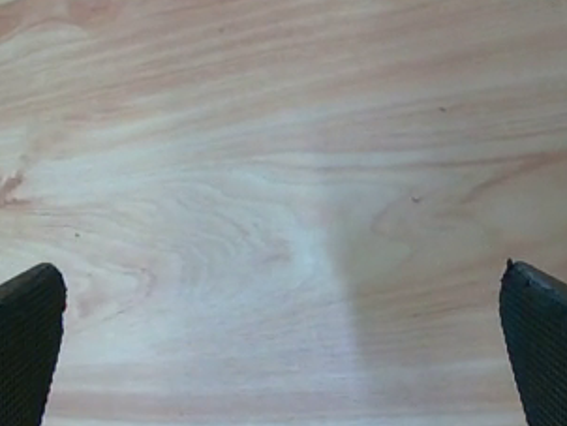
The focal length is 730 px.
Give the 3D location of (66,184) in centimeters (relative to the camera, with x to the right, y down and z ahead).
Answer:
(-7.5, -1.0, 25.3)

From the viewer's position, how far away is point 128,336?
0.799 ft

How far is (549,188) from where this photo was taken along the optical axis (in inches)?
7.41

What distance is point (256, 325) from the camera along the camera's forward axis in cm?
22.4

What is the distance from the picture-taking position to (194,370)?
0.23 meters

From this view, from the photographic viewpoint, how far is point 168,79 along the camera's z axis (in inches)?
9.27

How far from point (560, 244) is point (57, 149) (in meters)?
0.17

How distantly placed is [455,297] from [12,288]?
0.12 m

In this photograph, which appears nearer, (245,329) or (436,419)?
(436,419)

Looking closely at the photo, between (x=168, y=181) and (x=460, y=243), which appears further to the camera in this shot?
(x=168, y=181)

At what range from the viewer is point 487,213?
0.20 metres

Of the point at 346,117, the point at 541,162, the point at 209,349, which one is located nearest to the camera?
the point at 541,162

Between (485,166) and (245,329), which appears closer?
(485,166)

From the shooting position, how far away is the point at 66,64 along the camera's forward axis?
0.828ft

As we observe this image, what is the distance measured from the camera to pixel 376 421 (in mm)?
209

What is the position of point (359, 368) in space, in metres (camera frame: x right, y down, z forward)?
(0.022, 0.045, 0.211)

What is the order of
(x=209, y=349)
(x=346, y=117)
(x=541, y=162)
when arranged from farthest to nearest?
(x=209, y=349)
(x=346, y=117)
(x=541, y=162)

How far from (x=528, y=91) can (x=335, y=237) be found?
6.7 cm

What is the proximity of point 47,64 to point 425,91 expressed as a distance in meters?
0.14

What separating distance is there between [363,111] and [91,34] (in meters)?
0.10

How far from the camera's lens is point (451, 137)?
0.20m

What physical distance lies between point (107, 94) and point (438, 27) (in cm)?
11.2

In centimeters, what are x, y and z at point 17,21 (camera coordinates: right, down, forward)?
(-9.6, -6.9, 26.1)
